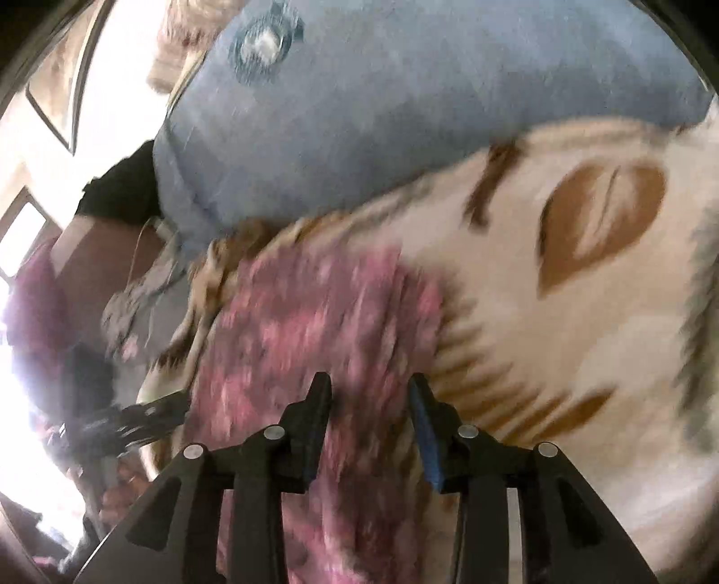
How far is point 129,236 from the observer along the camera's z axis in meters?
0.566

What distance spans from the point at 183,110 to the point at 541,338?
678mm

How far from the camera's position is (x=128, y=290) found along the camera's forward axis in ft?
1.801

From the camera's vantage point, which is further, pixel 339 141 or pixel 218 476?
pixel 339 141

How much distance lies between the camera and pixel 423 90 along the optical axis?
9.55 inches

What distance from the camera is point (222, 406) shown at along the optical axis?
19.4 cm

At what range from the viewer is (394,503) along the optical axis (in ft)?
0.349

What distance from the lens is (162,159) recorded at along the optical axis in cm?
47.2

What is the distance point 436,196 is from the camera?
11.26 inches

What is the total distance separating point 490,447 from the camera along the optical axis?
0.072 meters

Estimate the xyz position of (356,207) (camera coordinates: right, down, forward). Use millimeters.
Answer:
(-9, -149, 394)

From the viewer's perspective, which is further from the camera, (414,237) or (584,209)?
(414,237)

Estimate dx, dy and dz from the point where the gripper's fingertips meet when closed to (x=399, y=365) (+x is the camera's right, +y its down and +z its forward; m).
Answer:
(0.020, -0.004, 0.022)

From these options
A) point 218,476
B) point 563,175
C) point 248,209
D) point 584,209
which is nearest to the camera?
point 218,476

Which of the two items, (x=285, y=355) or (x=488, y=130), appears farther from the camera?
(x=488, y=130)

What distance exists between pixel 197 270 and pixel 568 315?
1.841 feet

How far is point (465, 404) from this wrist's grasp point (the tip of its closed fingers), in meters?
0.054

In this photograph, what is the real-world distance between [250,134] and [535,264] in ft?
1.458

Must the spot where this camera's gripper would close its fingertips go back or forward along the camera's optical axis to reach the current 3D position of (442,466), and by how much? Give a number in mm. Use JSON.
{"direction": "back", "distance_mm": 60}

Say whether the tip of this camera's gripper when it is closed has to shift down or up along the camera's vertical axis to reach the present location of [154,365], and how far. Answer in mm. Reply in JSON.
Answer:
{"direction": "down", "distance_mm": 71}

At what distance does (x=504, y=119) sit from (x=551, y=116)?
60mm

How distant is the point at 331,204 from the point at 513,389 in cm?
36.7

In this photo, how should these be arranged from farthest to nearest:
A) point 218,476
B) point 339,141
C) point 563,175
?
point 339,141 → point 563,175 → point 218,476

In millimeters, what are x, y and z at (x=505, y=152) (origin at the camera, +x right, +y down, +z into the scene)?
(166, -178, 252)

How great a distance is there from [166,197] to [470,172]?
2.254 feet

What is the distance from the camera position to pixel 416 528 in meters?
0.097

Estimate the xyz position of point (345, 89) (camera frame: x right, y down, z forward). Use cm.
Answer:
(-2.1, -28.0, 27.4)
